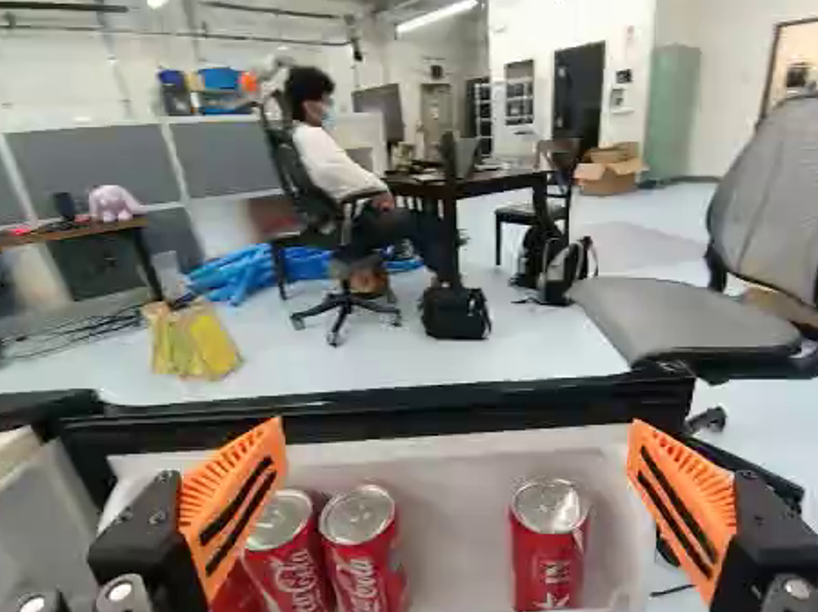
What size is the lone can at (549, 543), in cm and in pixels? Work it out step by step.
Real size ≈ 9.1 cm
Opposite edges: (549, 478), (549, 609)
Size in the image = 609 - 478 = 131 px
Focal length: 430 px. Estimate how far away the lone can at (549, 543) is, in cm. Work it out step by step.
Distance = focal length * real size / size in the image = 430 * 9.1 / 131 = 29.9 cm
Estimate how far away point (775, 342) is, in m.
0.91
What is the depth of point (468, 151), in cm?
229.8
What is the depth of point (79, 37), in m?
5.24
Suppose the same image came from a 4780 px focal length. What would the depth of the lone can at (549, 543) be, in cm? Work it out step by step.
Distance = focal length * real size / size in the image = 4780 * 9.1 / 131 = 332.0 cm
